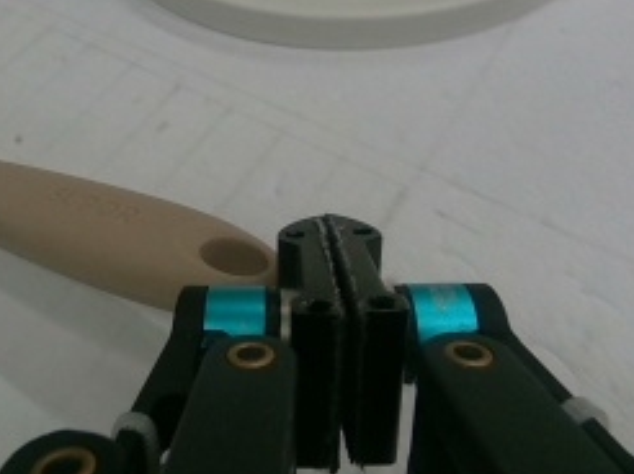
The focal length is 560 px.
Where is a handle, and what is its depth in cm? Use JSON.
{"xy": [114, 238], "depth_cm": 12.3}
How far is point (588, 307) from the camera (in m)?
0.131
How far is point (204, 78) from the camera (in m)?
0.178
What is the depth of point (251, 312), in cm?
8.4
